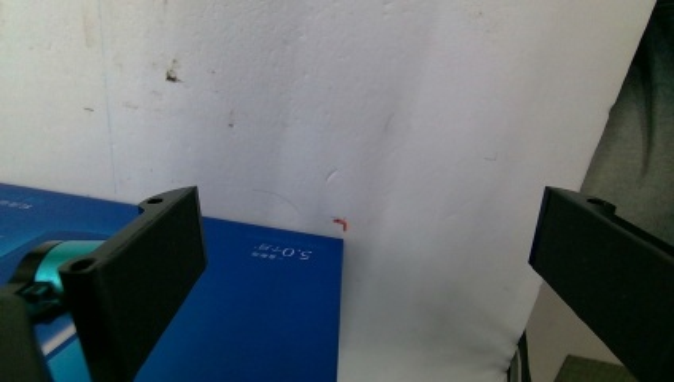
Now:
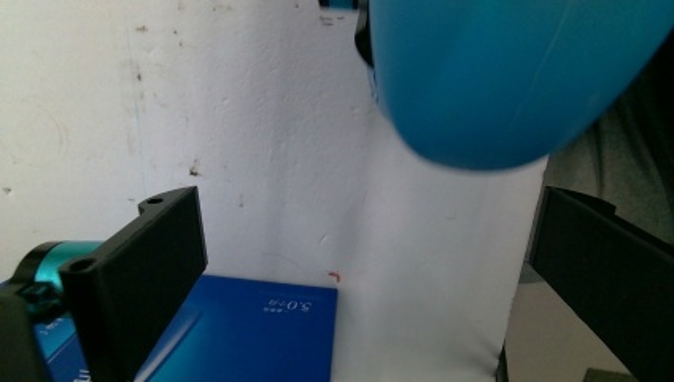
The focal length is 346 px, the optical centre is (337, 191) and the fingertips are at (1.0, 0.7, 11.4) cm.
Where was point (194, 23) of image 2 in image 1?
out of view
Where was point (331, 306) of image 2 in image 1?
[336, 260]
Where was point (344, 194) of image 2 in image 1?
[362, 119]
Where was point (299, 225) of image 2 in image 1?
[302, 155]
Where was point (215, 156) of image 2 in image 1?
[200, 57]
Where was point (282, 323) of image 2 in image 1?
[275, 272]
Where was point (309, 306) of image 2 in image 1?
[309, 254]
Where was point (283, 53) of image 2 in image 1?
out of view
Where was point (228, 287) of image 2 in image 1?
[210, 229]
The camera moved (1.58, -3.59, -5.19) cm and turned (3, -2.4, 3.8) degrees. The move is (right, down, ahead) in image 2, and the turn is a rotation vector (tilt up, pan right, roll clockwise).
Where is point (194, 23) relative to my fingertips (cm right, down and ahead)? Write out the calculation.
Same point in image 1: out of view, so can't triangulate
Depth ~ 23.1 cm
Right of the camera = (x - centre x) * depth / focal length = (194 - 337) * 23.1 / 346 = -9.5 cm
Down from the camera = (y - centre y) * depth / focal length = (23 - 191) * 23.1 / 346 = -11.2 cm
From the fingertips = (right, down, depth) - fingertips = (-9.5, -11.2, 23.1) - (1.0, 0.7, 11.4) = (-10.5, -11.9, 11.7) cm
Between the fingers? no
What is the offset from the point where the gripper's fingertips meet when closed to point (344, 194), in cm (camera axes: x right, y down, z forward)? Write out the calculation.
Same point in image 1: (362, 119)
Lens distortion: small
With the camera's turn undone = (362, 119) rotated by (-3, 2.4, -3.8) degrees = (372, 136)
Shift in y = 136 - 194 = -58 px
Pixels from centre = 136 - 191 = -55 px
Depth = (focal length * move down - pixels from centre * move ahead) / shift = (346 * (-3.59) - (-55) * (-5.19)) / (-58) = (-1242.14 - 285.45) / (-58) = -1527.59 / (-58) = 26.3 cm
Right of the camera = (x - centre x) * depth / focal length = (344 - 337) * 26.3 / 346 = 0.5 cm
Down from the camera = (y - centre y) * depth / focal length = (194 - 191) * 26.3 / 346 = 0.2 cm
From the fingertips = (right, down, depth) - fingertips = (0.5, 0.2, 26.3) - (1.0, 0.7, 11.4) = (-0.5, -0.5, 14.9) cm
Between the fingers? no
